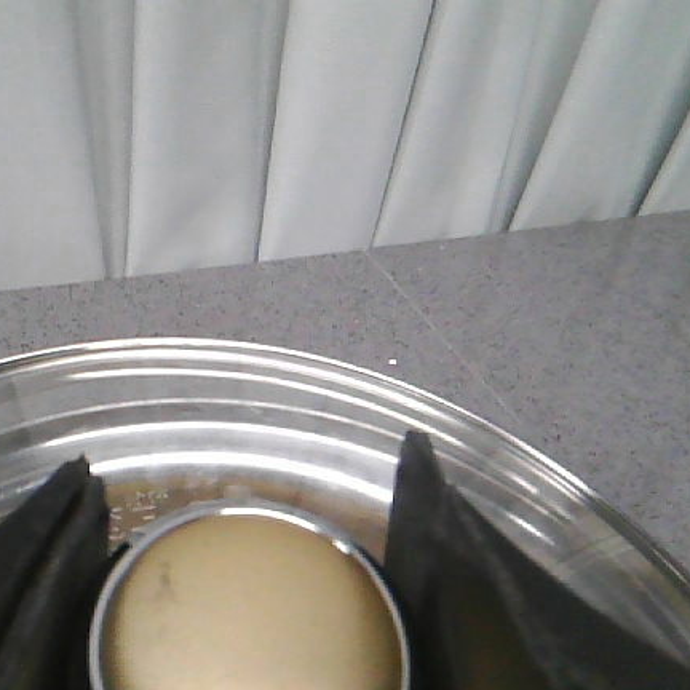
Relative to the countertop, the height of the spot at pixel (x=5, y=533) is 21.1 cm.
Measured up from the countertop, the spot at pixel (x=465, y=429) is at 16.2 cm.
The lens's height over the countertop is 28.8 cm.
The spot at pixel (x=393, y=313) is 0.0 cm above the countertop.
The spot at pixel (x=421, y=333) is 0.0 cm above the countertop.
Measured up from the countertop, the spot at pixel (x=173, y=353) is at 16.1 cm.
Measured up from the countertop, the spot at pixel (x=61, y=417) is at 14.8 cm.
